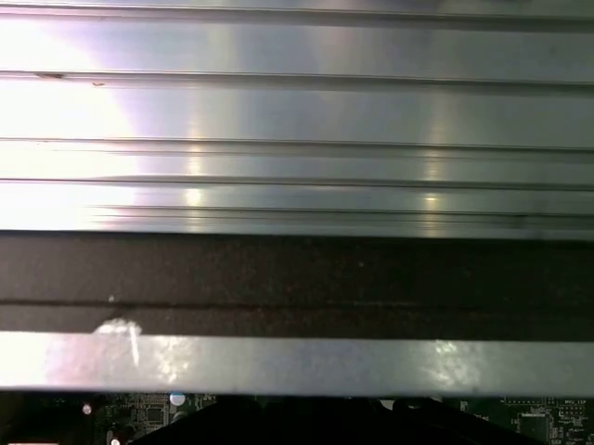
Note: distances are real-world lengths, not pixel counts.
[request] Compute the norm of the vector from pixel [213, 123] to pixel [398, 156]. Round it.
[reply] 4 inches
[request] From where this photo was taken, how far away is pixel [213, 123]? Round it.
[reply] 8 inches
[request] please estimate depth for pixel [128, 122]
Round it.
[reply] 8 inches
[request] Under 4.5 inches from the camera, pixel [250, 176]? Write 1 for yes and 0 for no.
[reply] 0
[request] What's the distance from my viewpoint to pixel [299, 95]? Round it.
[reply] 8 inches
